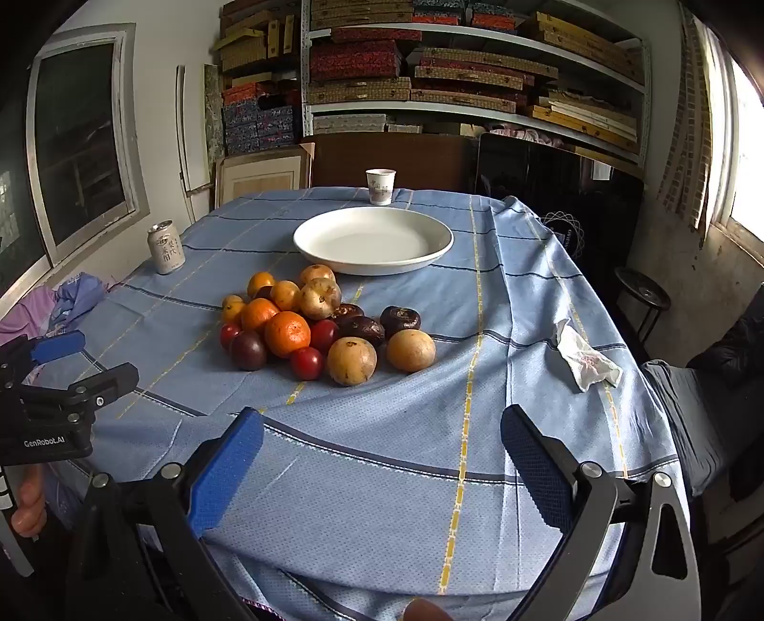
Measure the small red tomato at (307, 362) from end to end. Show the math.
Real size ≈ 2.9 cm
Edge pixels: (302, 348), (313, 379)
Size in the image = √((313 - 302)² + (379 - 348)²) = 33 px
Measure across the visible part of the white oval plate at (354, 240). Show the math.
Real size ≈ 24.9 cm
Edge pixels: (293, 240), (452, 240)
Size in the image = 452 - 293 = 159 px
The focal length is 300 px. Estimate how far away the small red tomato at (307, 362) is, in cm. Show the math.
Distance from the camera = focal length × real size / size in the image = 300 × 2.9 / 33 = 26.4 cm
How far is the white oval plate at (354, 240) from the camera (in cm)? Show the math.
Distance from the camera = focal length × real size / size in the image = 300 × 24.9 / 159 = 47.0 cm
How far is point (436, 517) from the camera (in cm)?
16.2
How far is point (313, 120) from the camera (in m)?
1.288
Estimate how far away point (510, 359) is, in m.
0.279
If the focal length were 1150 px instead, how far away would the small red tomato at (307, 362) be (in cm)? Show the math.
Distance from the camera = focal length × real size / size in the image = 1150 × 2.9 / 33 = 101.1 cm
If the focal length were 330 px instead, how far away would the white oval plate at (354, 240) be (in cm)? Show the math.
Distance from the camera = focal length × real size / size in the image = 330 × 24.9 / 159 = 51.7 cm
